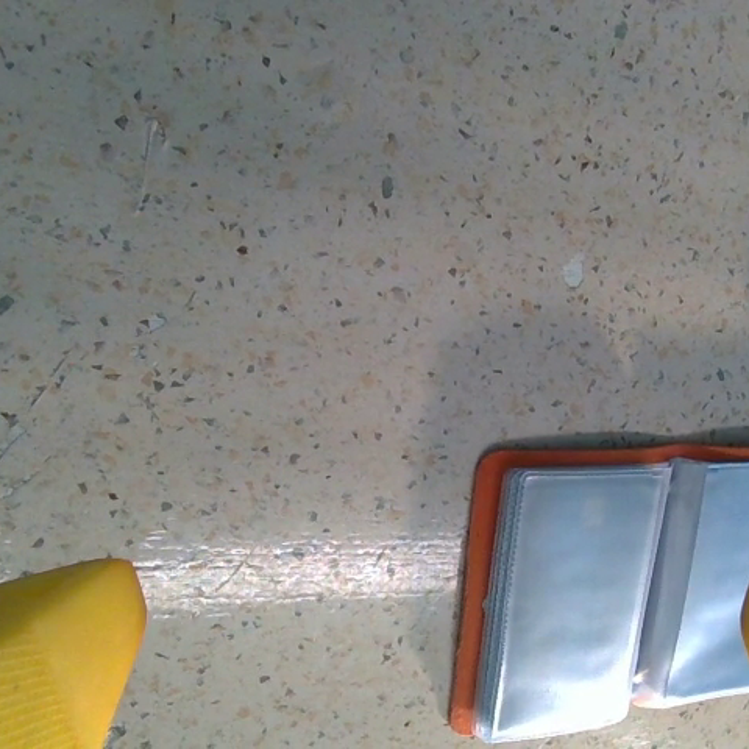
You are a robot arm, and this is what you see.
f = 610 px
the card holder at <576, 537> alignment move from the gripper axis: right 0.04 m; down 0.06 m
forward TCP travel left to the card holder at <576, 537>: 0.08 m
